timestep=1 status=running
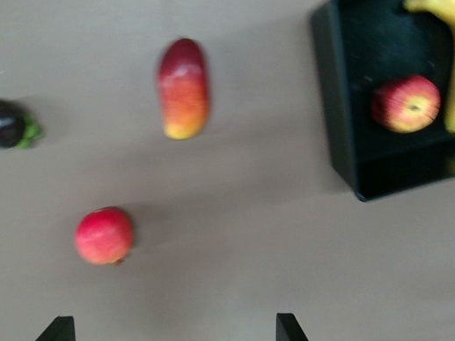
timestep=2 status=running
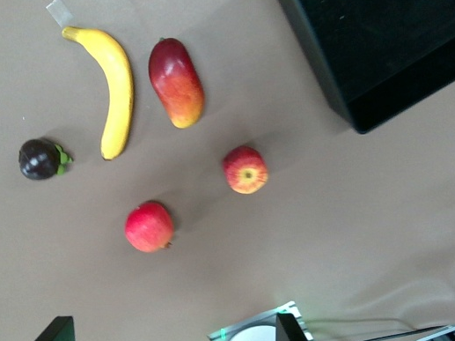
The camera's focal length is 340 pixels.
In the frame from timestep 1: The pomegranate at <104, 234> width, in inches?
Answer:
3.2 inches
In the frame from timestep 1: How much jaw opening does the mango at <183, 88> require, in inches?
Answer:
2.4 inches
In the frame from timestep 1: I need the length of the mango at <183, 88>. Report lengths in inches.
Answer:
4.5 inches
